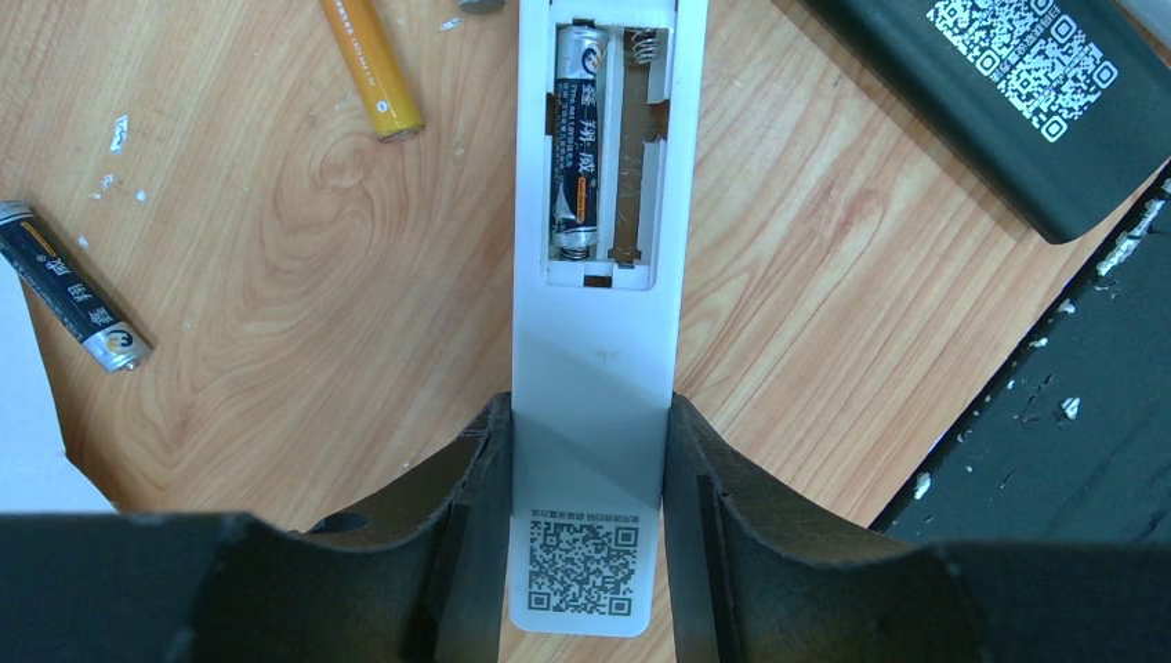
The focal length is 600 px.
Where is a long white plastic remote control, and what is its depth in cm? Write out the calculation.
Location: (595, 344)
Edges: (512, 314), (678, 319)
Span in the image = √((678 − 512)² + (319 − 314)²) = 166 px
Real span ≈ 3.4 cm
Distance = focal length × real span ÷ span in the image = 600 × 3.4 ÷ 166 = 12.3 cm
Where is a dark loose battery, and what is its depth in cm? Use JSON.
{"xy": [69, 287], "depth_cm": 13.2}
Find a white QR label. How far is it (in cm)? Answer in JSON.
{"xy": [1057, 80], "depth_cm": 12.4}
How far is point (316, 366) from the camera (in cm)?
14.7
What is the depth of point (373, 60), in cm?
12.5
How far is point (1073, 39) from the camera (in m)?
0.122
